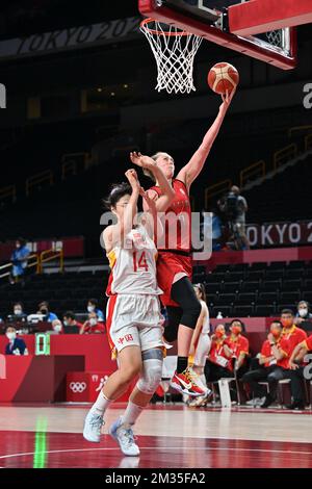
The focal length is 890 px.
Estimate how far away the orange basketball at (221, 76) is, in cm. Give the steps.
Edges: (223, 62), (223, 95)
Physical size ≈ 30.7 cm
Apparent size = 95 - 62 = 33 px
Distance = focal length * physical size / apparent size = 890 * 30.7 / 33 = 828.0 cm
